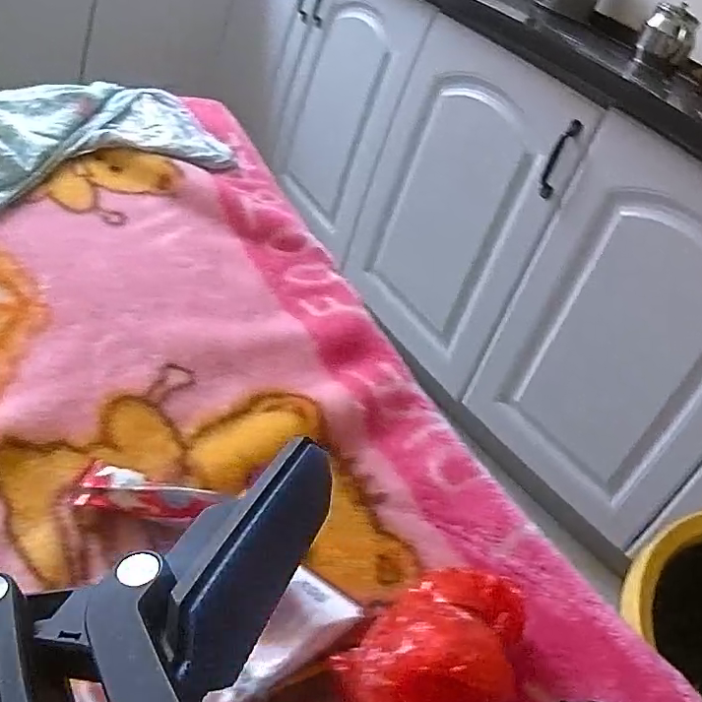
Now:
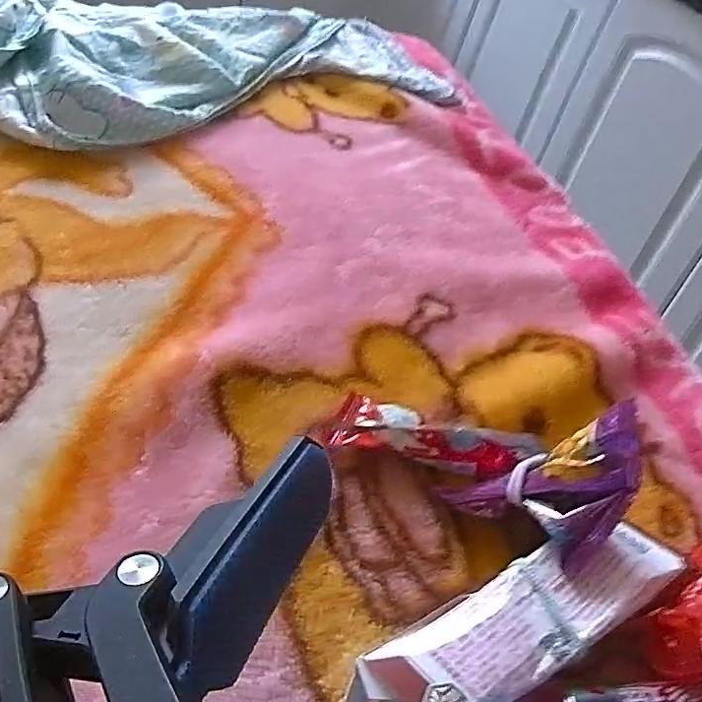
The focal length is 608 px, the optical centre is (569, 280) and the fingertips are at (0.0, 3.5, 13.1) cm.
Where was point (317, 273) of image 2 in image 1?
[77, 350]
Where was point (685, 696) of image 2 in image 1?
out of view
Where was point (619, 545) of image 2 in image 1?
[299, 594]
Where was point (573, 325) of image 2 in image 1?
[308, 383]
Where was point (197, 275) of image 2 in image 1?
out of view
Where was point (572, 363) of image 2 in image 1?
[296, 421]
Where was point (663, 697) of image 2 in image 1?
out of view
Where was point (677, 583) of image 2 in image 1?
[357, 630]
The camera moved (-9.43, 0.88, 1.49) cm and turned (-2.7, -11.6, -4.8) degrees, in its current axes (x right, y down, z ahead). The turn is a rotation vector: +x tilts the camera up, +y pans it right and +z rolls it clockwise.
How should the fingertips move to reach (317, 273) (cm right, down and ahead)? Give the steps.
Match in image 1: (77, 350)
Lens distortion: too large to triangulate
Depth ≈ 30.2 cm
Right of the camera ≈ -13.3 cm
Down from the camera ≈ -0.4 cm
From the fingertips = (right, down, depth) - fingertips = (-13.3, -0.4, 30.2) - (0.0, 3.5, 13.1) = (-13.3, -3.9, 17.1) cm
Is that point where the fingertips would close? no
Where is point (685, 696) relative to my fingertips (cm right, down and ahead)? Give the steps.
Match in image 1: out of view, so can't triangulate
Depth ≈ 17.8 cm
Right of the camera ≈ 4.2 cm
Down from the camera ≈ 15.0 cm
From the fingertips = (right, down, depth) - fingertips = (4.2, 15.0, 17.8) - (0.0, 3.5, 13.1) = (4.2, 11.5, 4.7) cm
Is that point where the fingertips would close? no
